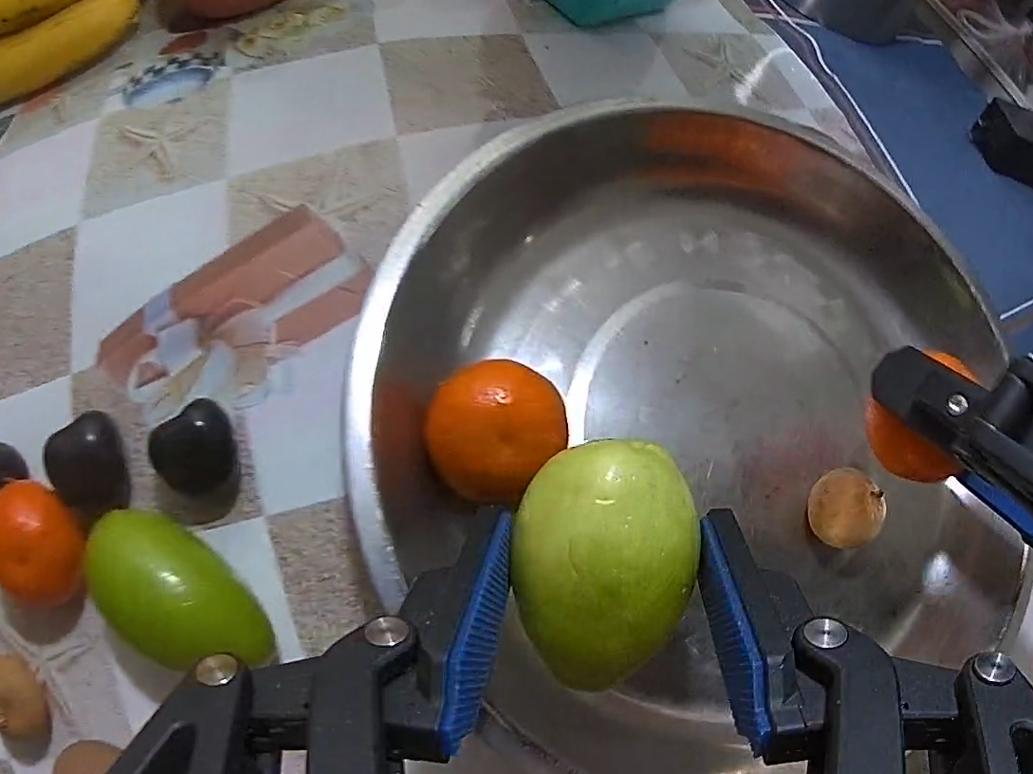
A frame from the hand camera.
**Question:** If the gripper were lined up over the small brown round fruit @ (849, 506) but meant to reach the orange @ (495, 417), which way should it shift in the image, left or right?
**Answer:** left

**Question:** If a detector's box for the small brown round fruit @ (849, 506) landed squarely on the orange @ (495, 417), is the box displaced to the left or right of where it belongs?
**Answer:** left

